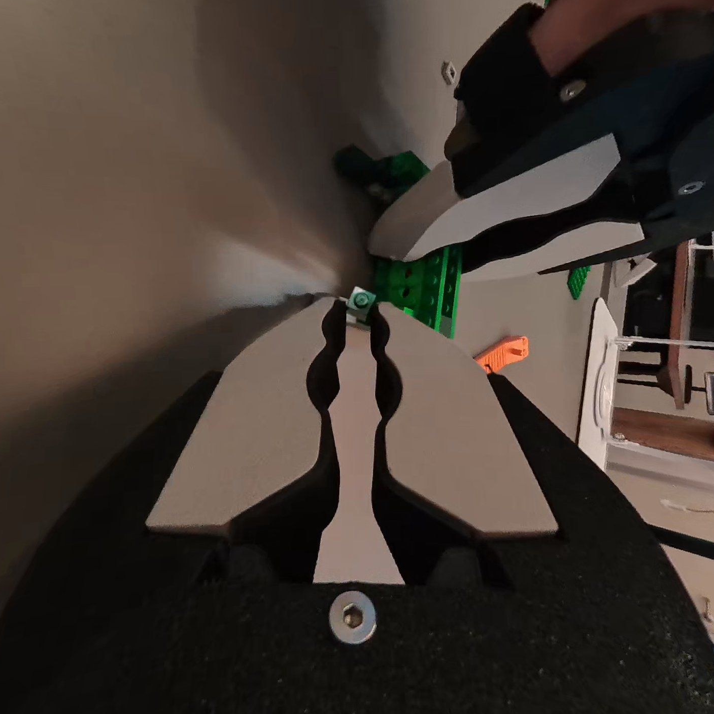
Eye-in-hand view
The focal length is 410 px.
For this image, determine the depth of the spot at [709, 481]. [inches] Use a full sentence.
Relative to the camera, the spot at [709, 481] sits at a depth of 118 inches.
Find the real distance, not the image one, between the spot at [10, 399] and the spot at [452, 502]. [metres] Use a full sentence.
The distance of the spot at [10, 399] from the spot at [452, 502] is about 0.09 metres.
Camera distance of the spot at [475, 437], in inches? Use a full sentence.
The distance between the lens and the spot at [475, 437] is 3 inches.
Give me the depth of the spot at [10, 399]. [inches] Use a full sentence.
The camera is separated from the spot at [10, 399] by 3 inches.
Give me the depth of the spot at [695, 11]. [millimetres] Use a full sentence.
The z-distance from the camera to the spot at [695, 11] is 81 millimetres.
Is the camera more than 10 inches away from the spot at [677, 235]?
No
